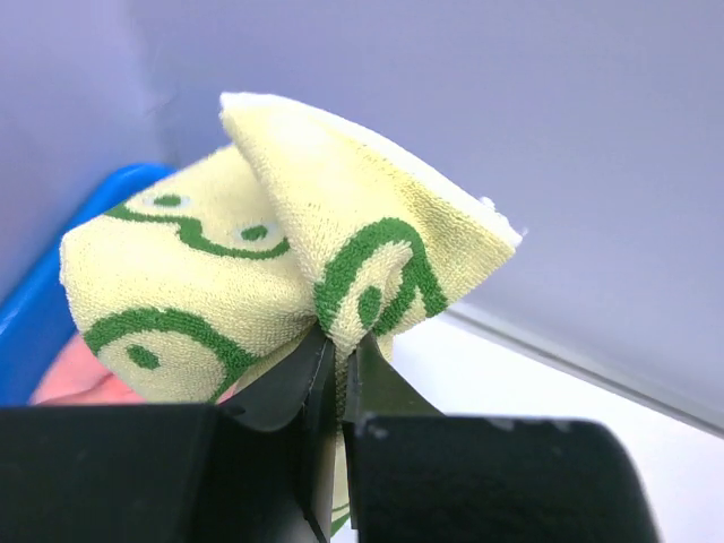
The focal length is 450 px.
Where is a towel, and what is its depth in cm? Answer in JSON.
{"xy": [310, 221], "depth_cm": 12.2}
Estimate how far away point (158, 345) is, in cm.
13.5
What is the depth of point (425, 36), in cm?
30.7
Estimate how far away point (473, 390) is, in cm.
58.1
